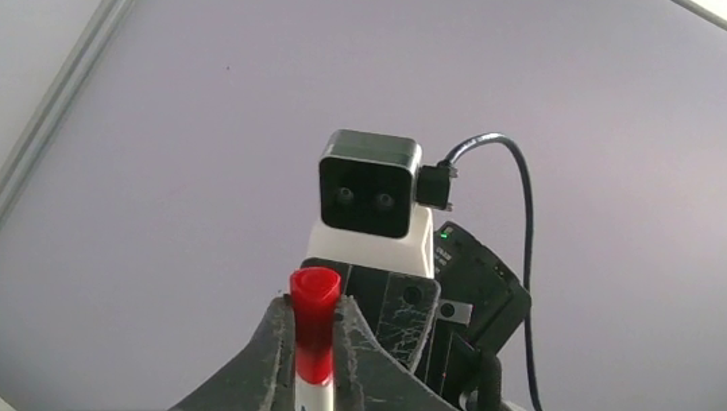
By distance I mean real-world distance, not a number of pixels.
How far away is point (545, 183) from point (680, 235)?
0.576 feet

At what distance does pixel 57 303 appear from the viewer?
804 mm

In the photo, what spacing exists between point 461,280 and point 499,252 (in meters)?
0.46

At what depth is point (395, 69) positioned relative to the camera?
79.7 centimetres

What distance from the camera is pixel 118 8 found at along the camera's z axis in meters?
0.83

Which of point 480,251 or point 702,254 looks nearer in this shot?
point 480,251

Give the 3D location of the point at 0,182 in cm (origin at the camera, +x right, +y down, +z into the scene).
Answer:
(-52.8, -3.4, 80.6)

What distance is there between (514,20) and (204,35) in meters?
0.42

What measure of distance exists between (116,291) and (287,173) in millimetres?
300

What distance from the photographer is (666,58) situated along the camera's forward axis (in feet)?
2.53

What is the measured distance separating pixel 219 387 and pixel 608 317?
0.75m

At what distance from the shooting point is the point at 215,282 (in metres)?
0.79

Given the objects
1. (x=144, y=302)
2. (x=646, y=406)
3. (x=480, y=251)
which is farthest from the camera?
(x=144, y=302)

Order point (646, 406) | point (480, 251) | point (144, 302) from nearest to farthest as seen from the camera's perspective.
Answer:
point (480, 251) < point (646, 406) < point (144, 302)

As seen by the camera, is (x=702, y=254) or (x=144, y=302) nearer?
(x=702, y=254)

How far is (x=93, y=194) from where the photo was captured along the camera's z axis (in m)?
0.81

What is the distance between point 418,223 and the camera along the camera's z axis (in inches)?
10.30

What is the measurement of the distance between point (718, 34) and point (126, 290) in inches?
33.48

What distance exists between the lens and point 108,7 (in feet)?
2.70

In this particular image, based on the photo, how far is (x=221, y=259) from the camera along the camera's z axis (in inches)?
31.16

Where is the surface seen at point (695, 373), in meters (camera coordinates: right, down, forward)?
(0.411, 0.211, 0.734)

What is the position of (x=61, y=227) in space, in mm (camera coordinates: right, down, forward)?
(-442, 31, 813)

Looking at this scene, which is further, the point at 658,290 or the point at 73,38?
the point at 73,38
